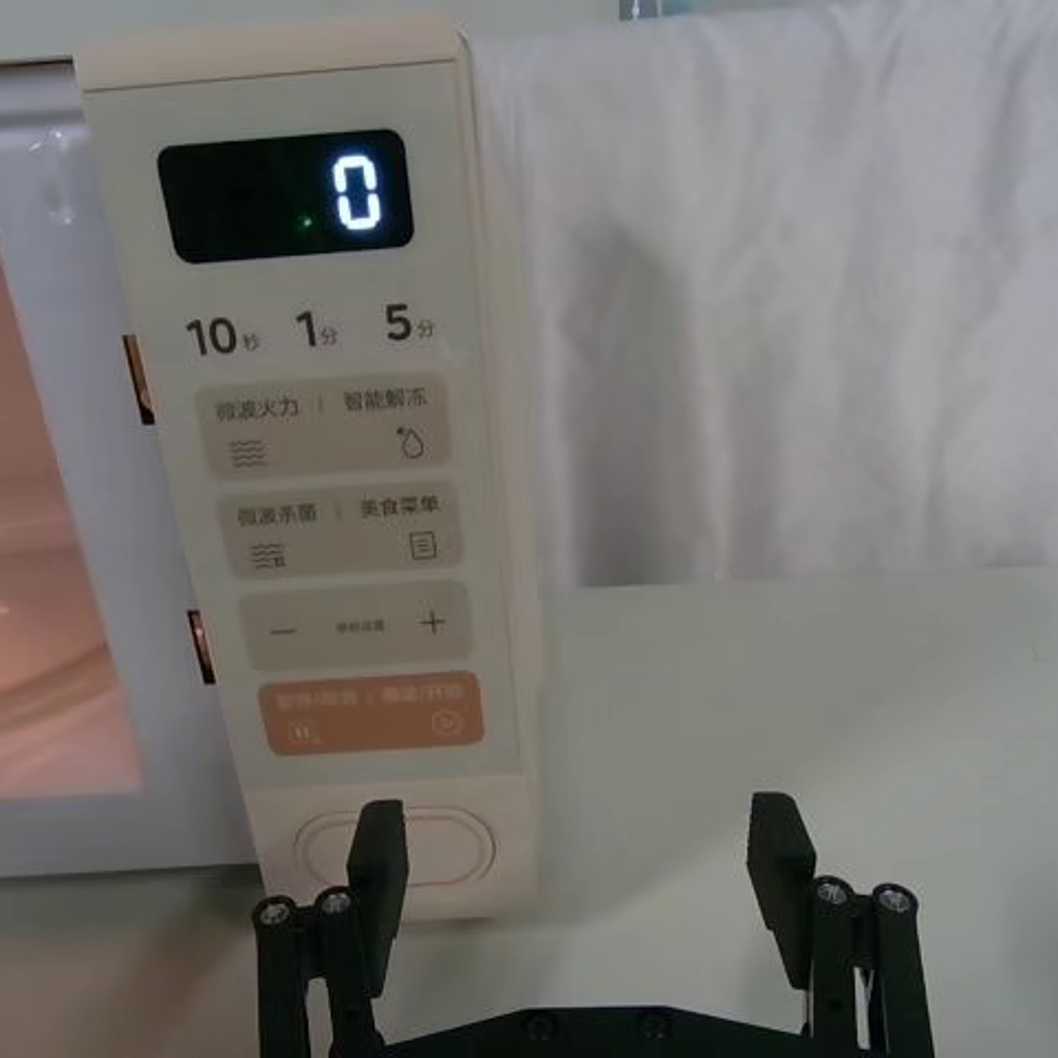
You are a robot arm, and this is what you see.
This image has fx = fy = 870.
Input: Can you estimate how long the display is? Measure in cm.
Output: around 5.2 cm
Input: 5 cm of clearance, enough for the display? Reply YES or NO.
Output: YES.
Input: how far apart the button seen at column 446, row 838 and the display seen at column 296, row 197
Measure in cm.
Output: Roughly 17.6 cm in a straight line.
